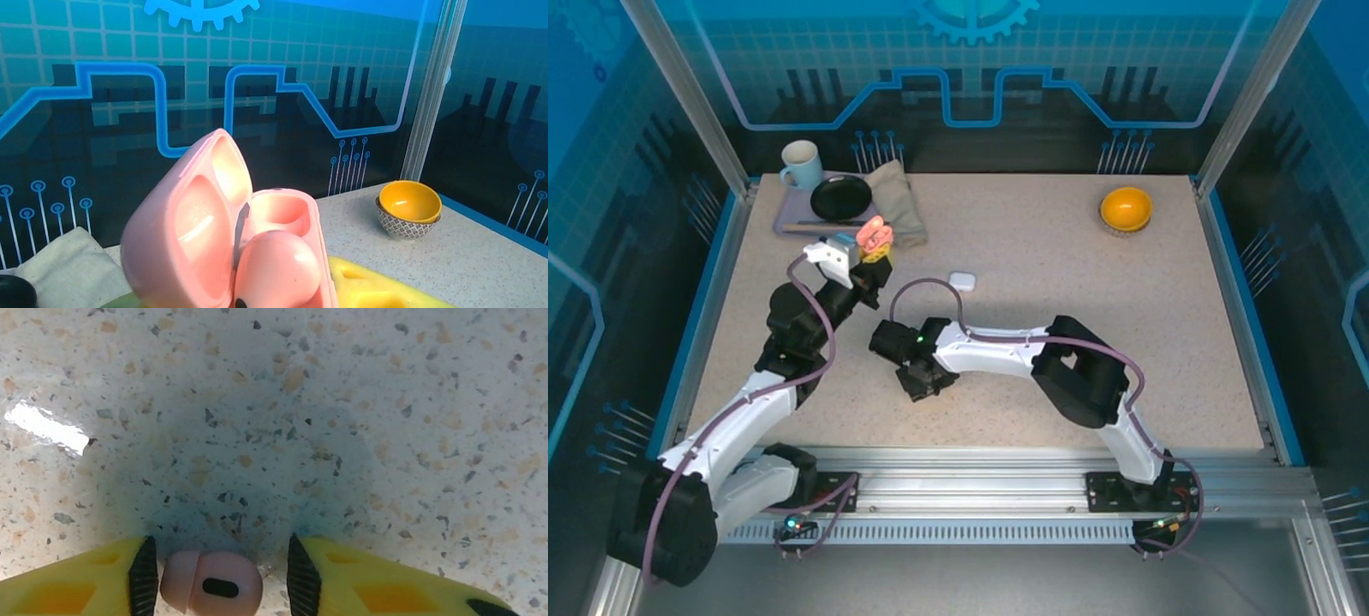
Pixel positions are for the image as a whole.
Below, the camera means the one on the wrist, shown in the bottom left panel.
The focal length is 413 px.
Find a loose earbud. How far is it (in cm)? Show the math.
Location: (210, 583)
Endpoints: (166, 601), (260, 601)
Apparent size = 260 - 166 = 94 px
Actual size ≈ 2.0 cm
Distance = focal length * actual size / apparent size = 413 * 2.0 / 94 = 8.8 cm
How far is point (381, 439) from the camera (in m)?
0.085
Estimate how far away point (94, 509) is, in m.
0.091
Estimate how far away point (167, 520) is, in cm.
9.1
